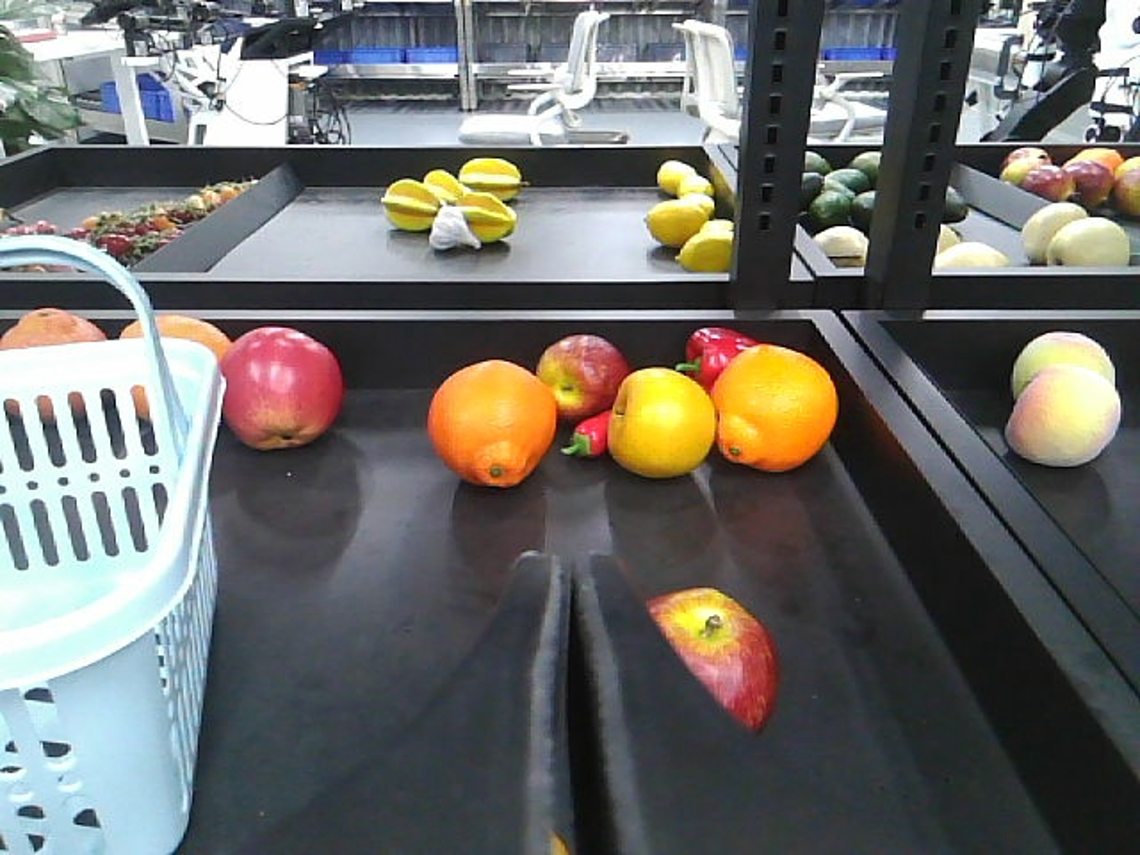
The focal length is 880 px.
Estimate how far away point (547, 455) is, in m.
0.71
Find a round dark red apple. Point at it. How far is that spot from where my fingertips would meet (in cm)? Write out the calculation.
Where the fingertips would meet: at (576, 617), depth ≈ 12.0 cm
Round dark red apple: at (713, 658), depth ≈ 39.7 cm
Ahead = object depth − fingertip depth = 39.7 − 12.0 = 27.7 cm
Right of the fingertips ≈ 6.2 cm
Down from the fingertips ≈ 8.7 cm
Total distance = √(ahead² + right² + down²) = √(27.7² + 6.2² + 8.7²) = 29.7 cm
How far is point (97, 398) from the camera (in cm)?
50.5
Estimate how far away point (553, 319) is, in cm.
79.2
